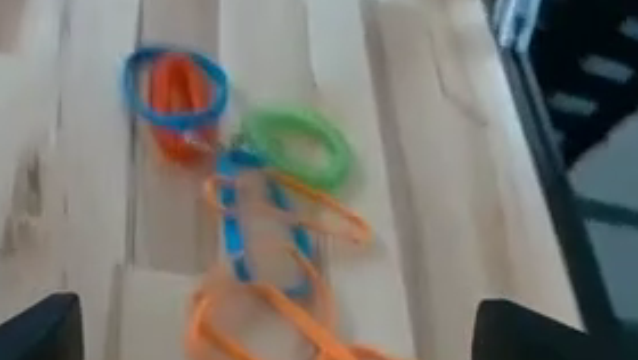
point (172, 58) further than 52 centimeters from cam No.
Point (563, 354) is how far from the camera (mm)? 89 millimeters.
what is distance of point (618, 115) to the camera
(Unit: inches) 27.2 inches.
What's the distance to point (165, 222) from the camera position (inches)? 12.2 inches.
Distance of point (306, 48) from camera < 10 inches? No.
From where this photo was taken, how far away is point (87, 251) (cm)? 28.6 centimeters.
